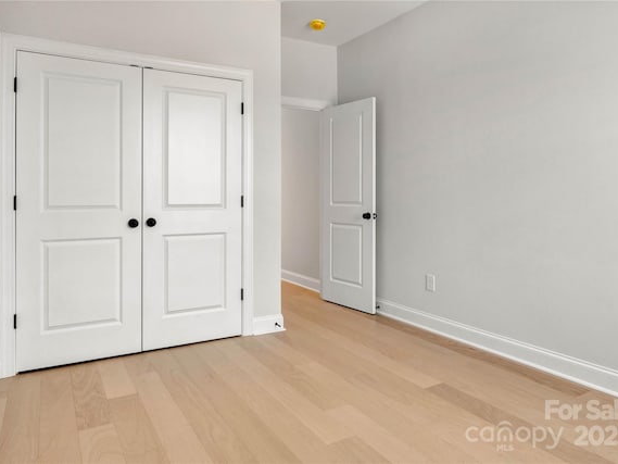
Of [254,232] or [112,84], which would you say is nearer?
[112,84]

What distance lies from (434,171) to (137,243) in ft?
7.57

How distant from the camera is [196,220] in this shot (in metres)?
3.15

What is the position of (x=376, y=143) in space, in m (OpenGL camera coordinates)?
(0.63, 0.82, -4.12)

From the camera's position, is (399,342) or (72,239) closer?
(72,239)

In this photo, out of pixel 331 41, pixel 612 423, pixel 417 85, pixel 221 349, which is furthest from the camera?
pixel 331 41

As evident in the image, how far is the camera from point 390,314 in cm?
399

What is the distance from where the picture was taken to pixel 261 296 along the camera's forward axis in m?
3.45

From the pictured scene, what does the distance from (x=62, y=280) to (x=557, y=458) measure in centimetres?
278

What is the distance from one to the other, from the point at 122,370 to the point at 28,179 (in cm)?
127

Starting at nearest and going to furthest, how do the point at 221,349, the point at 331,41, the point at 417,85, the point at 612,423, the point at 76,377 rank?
the point at 612,423
the point at 76,377
the point at 221,349
the point at 417,85
the point at 331,41

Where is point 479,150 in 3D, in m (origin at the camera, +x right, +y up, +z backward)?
(1.22, 0.58, -3.16)

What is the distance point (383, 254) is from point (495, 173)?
134 cm

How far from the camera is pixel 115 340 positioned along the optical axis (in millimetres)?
2902

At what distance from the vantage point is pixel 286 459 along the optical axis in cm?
176

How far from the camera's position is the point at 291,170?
5.91 metres

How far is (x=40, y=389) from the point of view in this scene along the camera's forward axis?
2.41m

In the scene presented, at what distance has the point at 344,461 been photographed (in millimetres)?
1736

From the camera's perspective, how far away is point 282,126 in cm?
599

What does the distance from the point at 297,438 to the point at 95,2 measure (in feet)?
9.24

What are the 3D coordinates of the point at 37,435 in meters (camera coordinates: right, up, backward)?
(-1.19, -0.89, -1.93)

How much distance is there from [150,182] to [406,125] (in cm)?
216

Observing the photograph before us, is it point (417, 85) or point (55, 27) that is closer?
point (55, 27)
